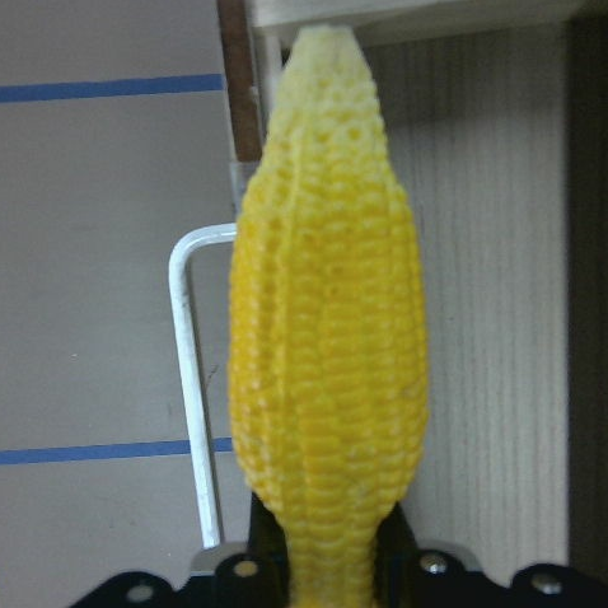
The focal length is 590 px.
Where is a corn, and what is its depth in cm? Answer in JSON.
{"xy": [327, 373], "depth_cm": 11.7}
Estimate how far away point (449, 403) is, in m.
0.264
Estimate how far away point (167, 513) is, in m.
0.418
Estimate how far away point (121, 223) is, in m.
0.385
